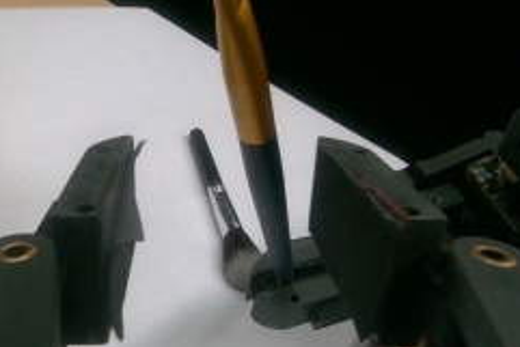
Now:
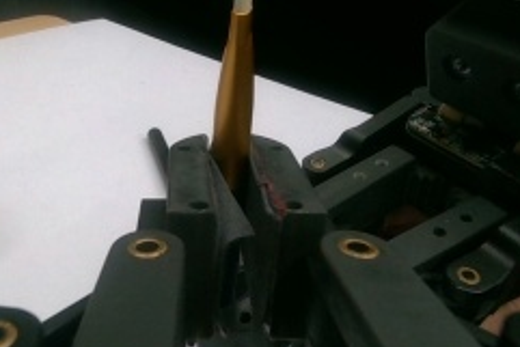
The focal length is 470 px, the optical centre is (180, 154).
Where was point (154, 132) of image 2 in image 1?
[196, 132]
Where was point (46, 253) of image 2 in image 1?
hidden
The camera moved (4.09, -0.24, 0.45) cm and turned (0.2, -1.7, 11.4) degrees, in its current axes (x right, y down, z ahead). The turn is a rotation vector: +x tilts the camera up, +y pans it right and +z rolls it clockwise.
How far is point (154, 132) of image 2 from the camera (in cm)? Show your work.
In image 1: (196, 132)
Lens distortion: small
With the camera's turn undone = (196, 132) rotated by (-0.2, 1.7, -11.4) degrees = (205, 129)
Shift in x = 205 - 154 = 51 px
Pixels from centre = 205 - 180 = 25 px
Depth = (focal length · move right - pixels from centre · move ahead) / shift = (470 · 4.09 - 25 · 0.45) / 51 = (1922.3 - 11.25) / 51 = 1911.05 / 51 = 37.5 cm
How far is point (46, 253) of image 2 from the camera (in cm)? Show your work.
In image 1: hidden, so can't triangulate
Estimated depth ≈ 25.7 cm
